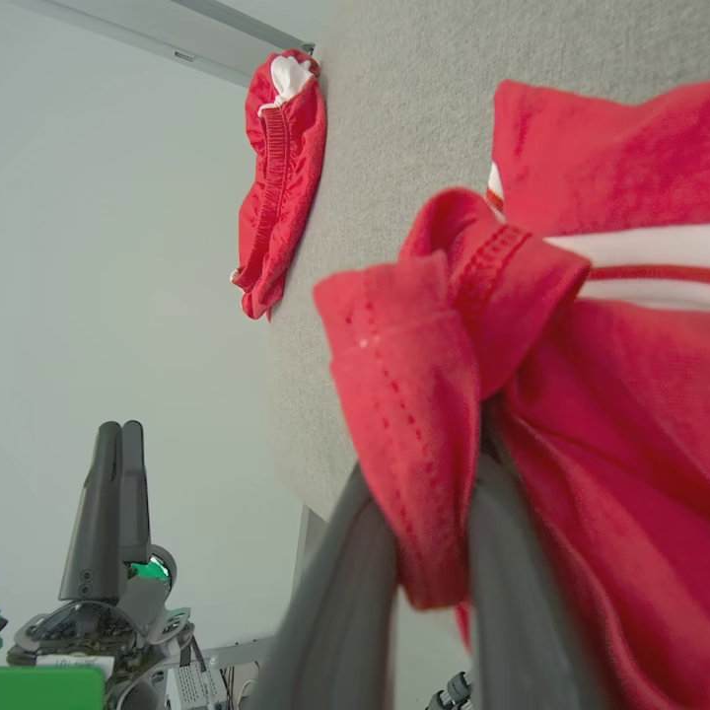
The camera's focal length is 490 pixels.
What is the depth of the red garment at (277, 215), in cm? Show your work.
True size ≈ 23.4 cm
Endpoints: (271, 308), (290, 49)
Size in the image = √((290 − 271)² + (308 − 49)²) = 260 px
Depth = focal length × true size / size in the image = 490 × 23.4 / 260 = 44.1 cm
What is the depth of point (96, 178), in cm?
89.4
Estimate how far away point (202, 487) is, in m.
1.00
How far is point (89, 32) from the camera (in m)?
0.86
